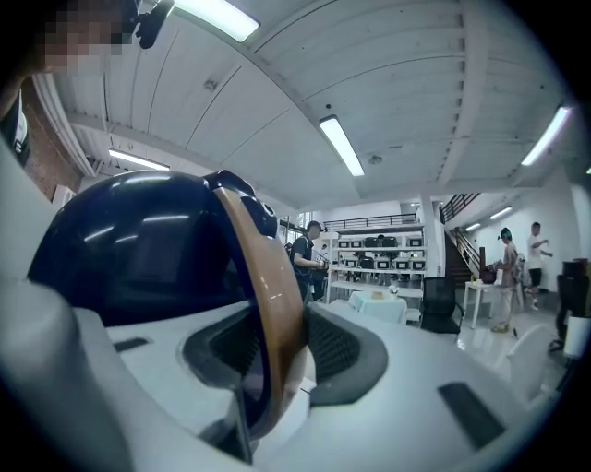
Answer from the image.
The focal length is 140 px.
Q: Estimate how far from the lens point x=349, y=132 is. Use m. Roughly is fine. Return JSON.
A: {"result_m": 1.5}
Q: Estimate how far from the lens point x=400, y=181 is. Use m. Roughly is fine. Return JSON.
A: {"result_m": 2.4}
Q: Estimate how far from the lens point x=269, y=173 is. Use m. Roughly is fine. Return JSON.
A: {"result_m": 2.7}
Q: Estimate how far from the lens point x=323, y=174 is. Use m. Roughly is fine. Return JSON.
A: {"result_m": 2.6}
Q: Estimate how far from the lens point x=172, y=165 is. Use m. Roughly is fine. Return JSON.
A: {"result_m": 2.2}
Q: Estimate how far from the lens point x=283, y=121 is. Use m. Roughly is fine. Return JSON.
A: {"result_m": 1.5}
